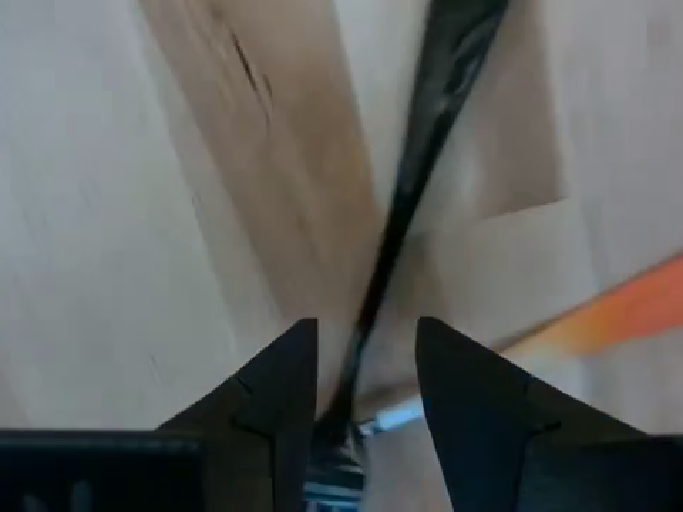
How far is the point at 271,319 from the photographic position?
0.115 m

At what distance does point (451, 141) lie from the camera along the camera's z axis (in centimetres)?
10.5

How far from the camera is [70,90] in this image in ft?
0.335

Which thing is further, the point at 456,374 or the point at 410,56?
the point at 410,56

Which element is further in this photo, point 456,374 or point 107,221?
point 107,221

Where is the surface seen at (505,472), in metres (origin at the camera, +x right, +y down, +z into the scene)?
(0.023, 0.031, 0.065)

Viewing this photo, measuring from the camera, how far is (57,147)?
0.345 ft

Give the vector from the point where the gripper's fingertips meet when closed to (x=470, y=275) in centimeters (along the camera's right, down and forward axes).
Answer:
(2.3, -1.5, 0.2)

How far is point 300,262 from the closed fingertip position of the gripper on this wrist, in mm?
26

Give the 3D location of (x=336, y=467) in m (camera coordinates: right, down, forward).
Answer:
(-0.001, 0.057, 0.123)

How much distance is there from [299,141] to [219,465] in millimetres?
81

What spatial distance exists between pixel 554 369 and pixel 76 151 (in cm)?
12.8

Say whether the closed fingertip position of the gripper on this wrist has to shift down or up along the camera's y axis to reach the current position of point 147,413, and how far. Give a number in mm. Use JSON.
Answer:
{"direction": "down", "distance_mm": 22}

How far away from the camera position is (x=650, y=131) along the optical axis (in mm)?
104

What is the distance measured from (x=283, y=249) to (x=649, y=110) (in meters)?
0.088

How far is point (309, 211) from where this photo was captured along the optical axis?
0.108 metres

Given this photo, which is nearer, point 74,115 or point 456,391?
point 456,391

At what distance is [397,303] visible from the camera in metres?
0.114

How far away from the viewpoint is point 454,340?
91mm

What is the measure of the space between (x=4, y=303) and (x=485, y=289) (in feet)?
0.396

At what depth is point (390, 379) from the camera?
0.119 metres

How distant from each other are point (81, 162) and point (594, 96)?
0.117m

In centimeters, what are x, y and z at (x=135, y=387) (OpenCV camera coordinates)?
(-5.4, 3.5, 12.0)

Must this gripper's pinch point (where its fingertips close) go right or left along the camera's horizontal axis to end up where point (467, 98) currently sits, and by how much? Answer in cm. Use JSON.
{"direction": "right", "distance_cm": 2.0}

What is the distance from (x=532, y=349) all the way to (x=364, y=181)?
0.196ft
